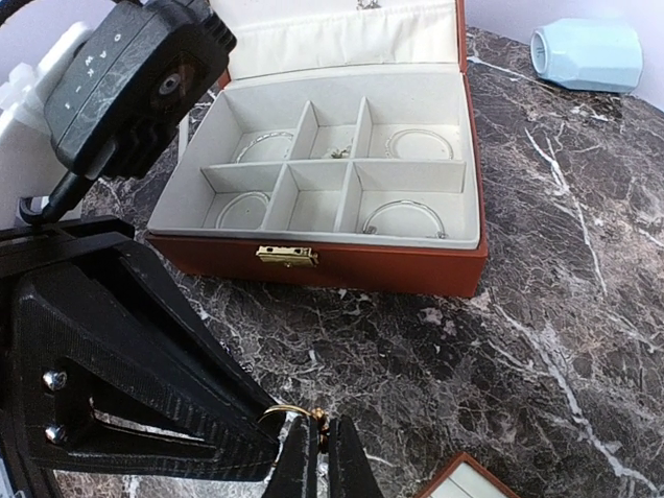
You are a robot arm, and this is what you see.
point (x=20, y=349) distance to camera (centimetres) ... 6
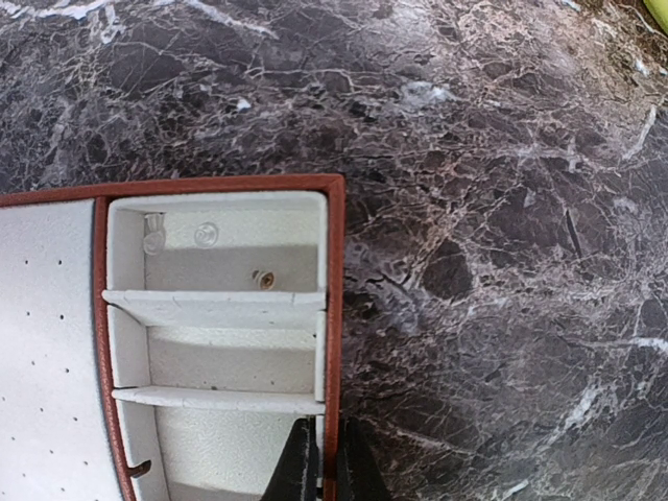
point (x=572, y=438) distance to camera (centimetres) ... 10
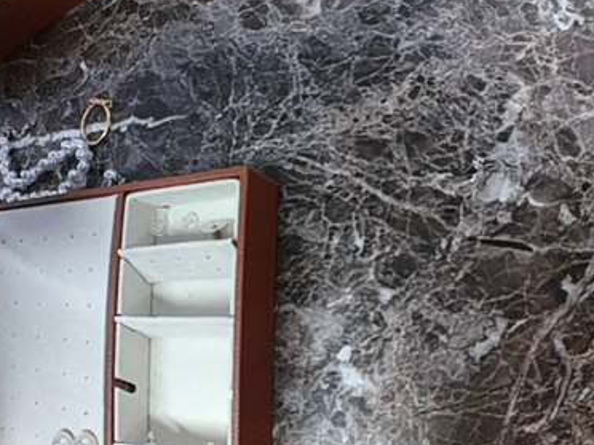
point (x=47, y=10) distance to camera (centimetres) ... 29
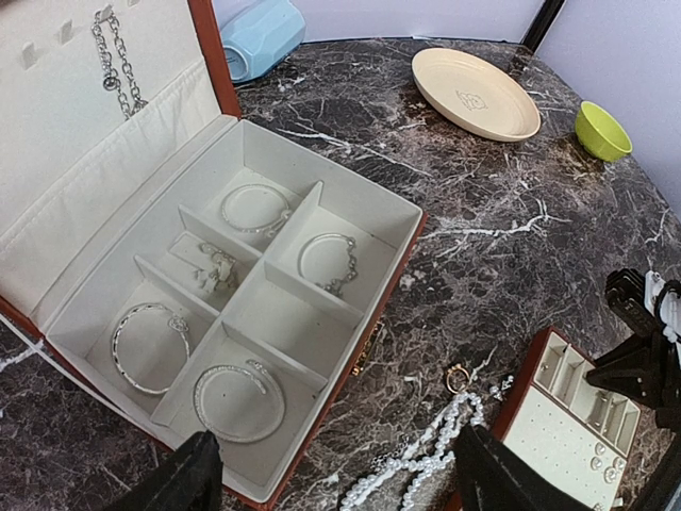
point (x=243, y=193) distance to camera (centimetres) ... 31
